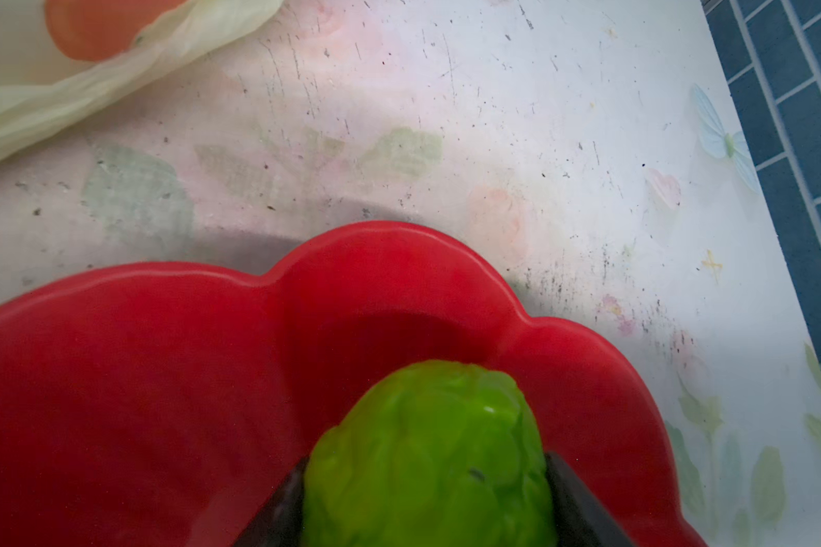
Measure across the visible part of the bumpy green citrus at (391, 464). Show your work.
True size ≈ 5.3 cm
Edge pixels: (307, 464), (545, 464)
Size in pixels = 545 − 307 = 238 px
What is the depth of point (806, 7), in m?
0.395
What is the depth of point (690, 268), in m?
0.263
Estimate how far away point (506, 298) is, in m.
0.135
